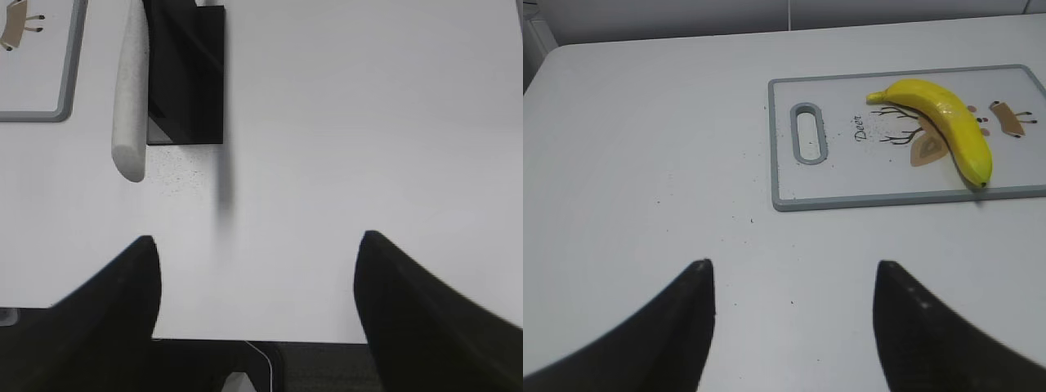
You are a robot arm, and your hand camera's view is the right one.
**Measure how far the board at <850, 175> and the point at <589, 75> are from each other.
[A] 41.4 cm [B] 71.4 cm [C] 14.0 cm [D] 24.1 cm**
A

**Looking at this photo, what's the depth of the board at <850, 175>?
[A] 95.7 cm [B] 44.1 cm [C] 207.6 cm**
B

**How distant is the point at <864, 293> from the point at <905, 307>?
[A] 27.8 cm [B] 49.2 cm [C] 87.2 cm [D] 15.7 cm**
A

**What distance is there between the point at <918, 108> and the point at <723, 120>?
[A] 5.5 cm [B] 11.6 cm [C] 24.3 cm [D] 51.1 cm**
C

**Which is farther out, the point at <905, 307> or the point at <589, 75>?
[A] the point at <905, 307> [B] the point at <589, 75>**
B

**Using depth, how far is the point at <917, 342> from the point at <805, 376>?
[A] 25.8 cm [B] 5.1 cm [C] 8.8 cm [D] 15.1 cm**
A

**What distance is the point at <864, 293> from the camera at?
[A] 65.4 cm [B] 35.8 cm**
B

